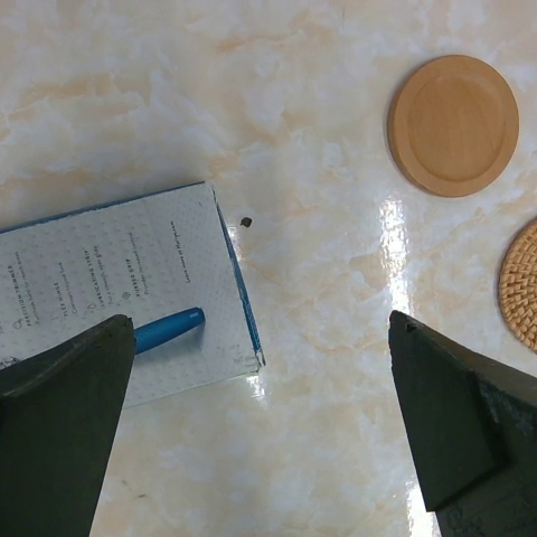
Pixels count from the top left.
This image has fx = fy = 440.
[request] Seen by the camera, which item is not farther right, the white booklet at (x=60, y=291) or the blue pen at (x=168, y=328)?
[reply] the white booklet
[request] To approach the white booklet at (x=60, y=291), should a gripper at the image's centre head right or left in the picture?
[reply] left
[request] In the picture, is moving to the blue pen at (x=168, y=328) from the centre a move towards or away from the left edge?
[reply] towards
